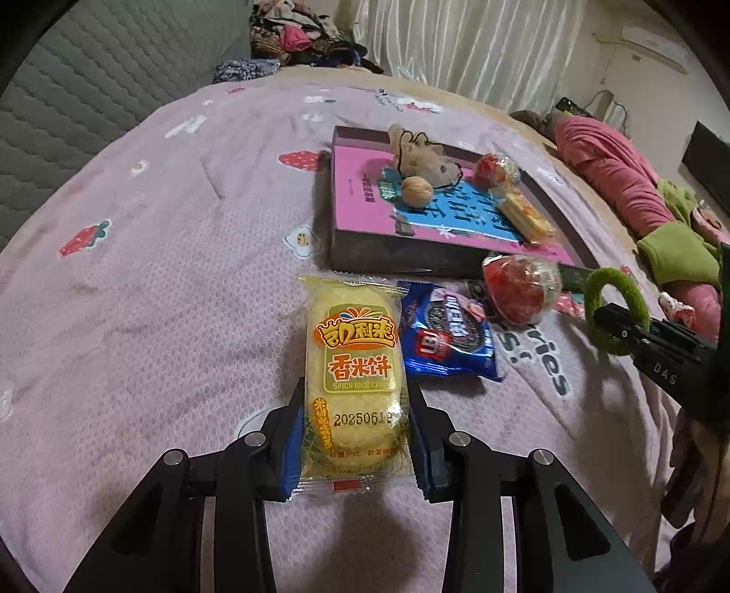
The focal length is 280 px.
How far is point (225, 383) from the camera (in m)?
0.131
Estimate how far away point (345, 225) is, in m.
0.230
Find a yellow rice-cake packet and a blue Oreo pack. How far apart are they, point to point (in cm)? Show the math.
Yellow rice-cake packet: pixel (356, 408), depth ≈ 9.7 cm
Blue Oreo pack: pixel (445, 328), depth ≈ 16.2 cm
Gap across the image ≈ 5.7 cm
Depth gap = 16.2 - 9.7 = 6.5 cm
Total distance = √(gap across the image² + depth gap²) = √(5.7² + 6.5²) = 8.6 cm
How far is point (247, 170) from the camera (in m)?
0.262
